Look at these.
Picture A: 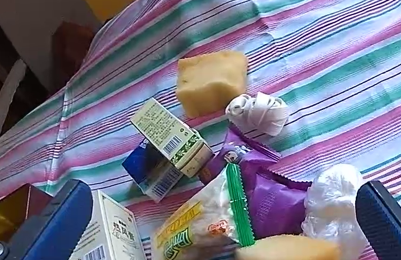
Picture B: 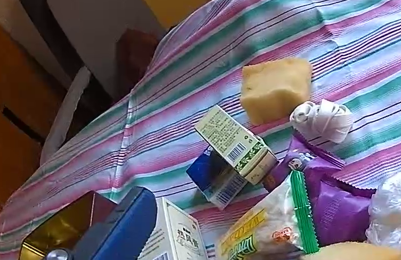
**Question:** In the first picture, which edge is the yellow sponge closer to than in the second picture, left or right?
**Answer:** left

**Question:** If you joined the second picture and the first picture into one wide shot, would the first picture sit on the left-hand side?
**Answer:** no

